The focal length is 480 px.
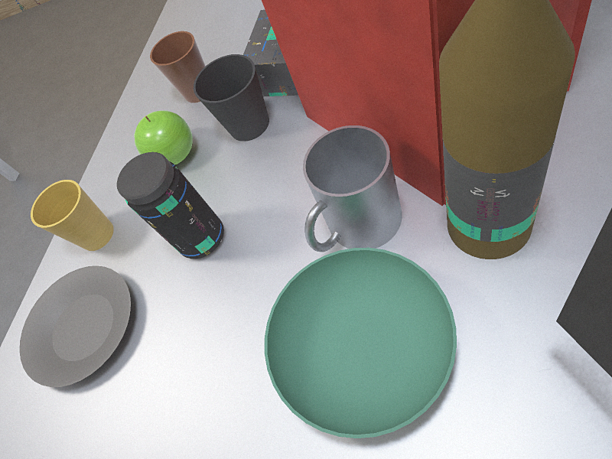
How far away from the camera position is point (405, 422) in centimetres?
40.6

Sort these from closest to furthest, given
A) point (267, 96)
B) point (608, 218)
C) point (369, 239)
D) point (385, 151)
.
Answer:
1. point (608, 218)
2. point (385, 151)
3. point (369, 239)
4. point (267, 96)

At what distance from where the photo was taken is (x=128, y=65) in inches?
82.08

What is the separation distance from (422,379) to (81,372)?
388 mm

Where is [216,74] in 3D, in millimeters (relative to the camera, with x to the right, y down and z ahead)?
(-125, -216, 666)

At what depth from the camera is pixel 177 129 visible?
66.0 cm

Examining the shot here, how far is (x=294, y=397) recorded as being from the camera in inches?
18.07

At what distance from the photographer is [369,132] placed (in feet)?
1.617

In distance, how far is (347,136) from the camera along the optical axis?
0.511 meters

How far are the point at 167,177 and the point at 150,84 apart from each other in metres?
0.398

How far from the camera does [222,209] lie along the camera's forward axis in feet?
2.102

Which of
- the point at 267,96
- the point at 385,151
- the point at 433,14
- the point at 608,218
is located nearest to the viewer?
the point at 608,218

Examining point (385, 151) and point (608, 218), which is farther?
point (385, 151)

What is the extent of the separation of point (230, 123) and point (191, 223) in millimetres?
174

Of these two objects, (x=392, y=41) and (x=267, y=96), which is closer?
(x=392, y=41)

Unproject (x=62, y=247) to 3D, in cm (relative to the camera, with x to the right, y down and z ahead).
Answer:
(-35.1, 2.6, 68.8)

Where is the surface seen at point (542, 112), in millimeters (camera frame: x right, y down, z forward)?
(161, -80, 325)

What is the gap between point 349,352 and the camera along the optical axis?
1.621ft

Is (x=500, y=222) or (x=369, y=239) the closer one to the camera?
(x=500, y=222)

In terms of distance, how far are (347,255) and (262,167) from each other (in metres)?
0.216

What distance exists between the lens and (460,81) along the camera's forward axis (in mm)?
324

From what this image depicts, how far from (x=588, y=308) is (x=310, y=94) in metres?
0.415

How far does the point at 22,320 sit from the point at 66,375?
0.135 metres
